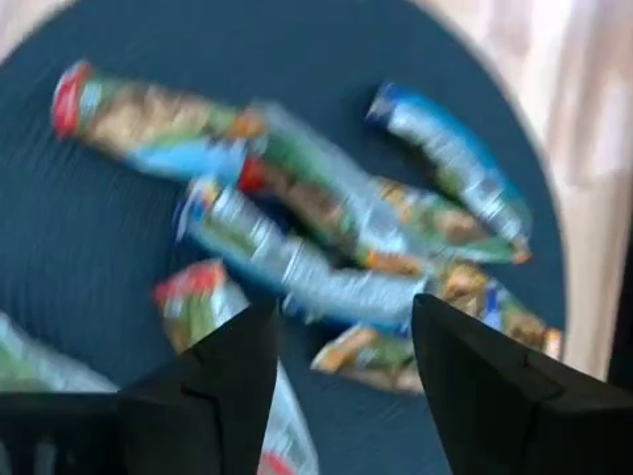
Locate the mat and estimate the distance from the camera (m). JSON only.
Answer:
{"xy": [19, 224], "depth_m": 0.189}

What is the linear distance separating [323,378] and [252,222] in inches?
4.02

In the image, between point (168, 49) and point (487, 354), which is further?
point (168, 49)

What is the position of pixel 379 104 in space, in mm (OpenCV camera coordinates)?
(36, -76, 247)

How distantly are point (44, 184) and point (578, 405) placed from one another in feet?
0.708

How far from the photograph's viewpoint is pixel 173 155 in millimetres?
201

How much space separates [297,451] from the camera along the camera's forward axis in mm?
220

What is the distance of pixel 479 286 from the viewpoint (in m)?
0.260

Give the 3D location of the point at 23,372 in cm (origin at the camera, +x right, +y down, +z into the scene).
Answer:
(-12.7, 5.9, 18.1)

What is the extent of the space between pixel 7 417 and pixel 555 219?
35.7 centimetres

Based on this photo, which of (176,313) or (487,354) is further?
(176,313)

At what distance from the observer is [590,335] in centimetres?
33.6

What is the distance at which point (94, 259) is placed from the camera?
20.1 cm

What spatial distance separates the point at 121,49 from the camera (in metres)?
0.209

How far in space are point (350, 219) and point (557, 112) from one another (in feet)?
0.756

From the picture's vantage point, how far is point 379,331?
22.1 centimetres

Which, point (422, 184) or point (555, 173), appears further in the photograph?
point (555, 173)

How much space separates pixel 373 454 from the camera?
251 mm
